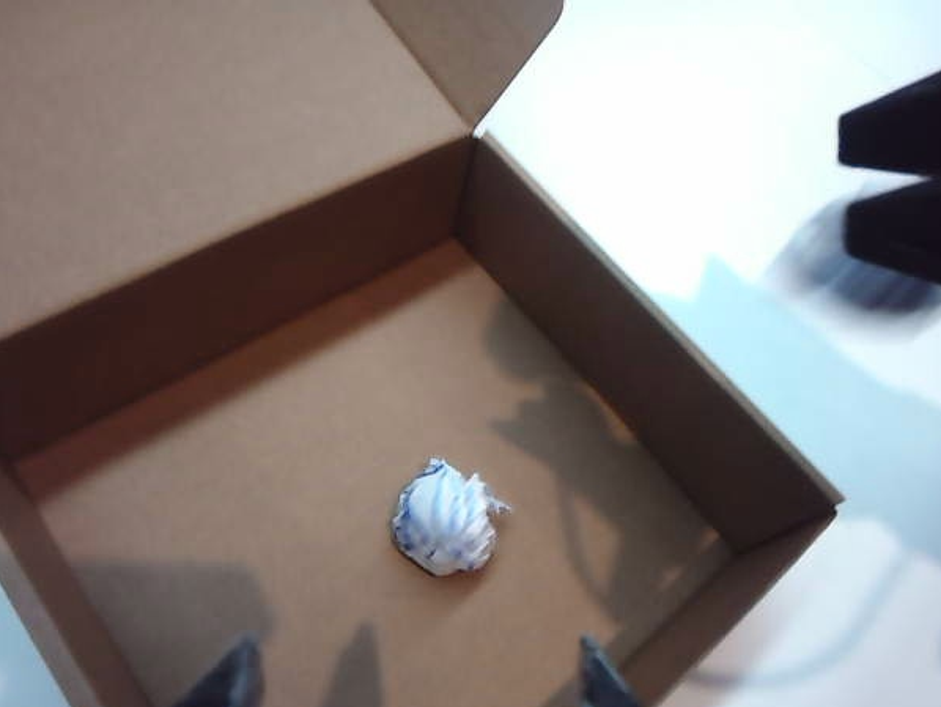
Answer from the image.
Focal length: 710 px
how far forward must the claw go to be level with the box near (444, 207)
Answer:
9.2 inches from the fingertips.
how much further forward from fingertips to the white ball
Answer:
4.7 inches from the fingertips.
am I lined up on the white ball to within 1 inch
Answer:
no
